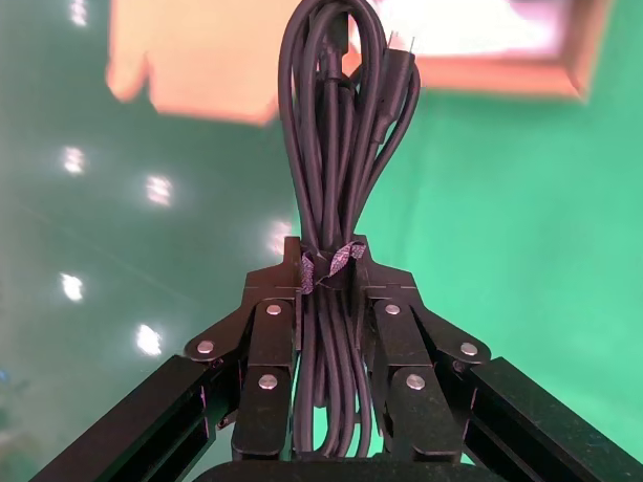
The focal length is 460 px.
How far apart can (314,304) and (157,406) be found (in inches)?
2.78

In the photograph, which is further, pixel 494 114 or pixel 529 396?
pixel 494 114

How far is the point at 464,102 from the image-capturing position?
316 millimetres

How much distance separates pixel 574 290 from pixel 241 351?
0.853 feet

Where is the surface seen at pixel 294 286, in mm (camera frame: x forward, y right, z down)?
(136, -8, 14)

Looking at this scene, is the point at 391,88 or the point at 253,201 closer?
the point at 391,88

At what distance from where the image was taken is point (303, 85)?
13.9 cm

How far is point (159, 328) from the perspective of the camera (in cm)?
54.3

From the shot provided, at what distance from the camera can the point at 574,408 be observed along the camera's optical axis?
12.10 inches

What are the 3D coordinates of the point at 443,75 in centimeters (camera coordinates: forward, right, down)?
(31.5, 8.3, -11.3)

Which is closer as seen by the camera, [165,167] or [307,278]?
[307,278]

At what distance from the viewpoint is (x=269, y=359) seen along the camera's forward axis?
0.334ft

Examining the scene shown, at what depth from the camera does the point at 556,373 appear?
310mm

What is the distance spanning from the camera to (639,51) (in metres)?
0.263

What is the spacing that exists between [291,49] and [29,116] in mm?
670

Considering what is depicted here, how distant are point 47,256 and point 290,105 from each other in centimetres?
68.2

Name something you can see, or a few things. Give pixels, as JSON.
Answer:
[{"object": "data cable", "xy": [339, 123]}]

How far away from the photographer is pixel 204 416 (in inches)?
3.98
